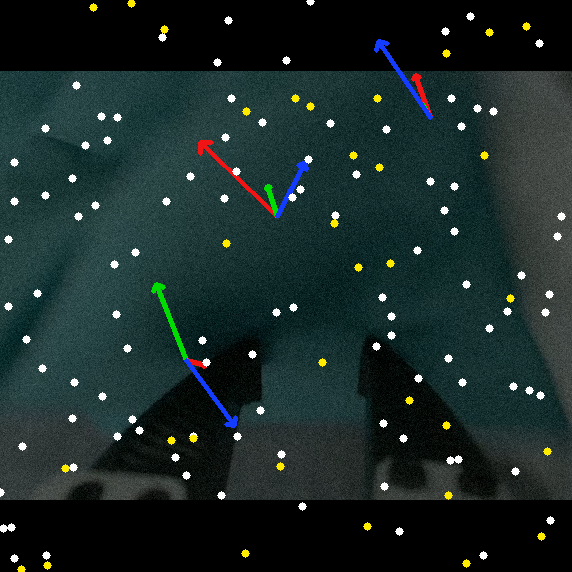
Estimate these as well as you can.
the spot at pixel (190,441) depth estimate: 8.9 cm
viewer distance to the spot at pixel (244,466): 18.6 cm
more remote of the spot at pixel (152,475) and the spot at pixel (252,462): the spot at pixel (252,462)
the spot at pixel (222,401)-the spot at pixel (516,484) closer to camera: the spot at pixel (222,401)
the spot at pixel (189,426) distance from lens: 9.3 cm
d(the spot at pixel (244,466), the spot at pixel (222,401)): 9.8 cm
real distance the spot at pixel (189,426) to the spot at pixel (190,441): 0.5 cm
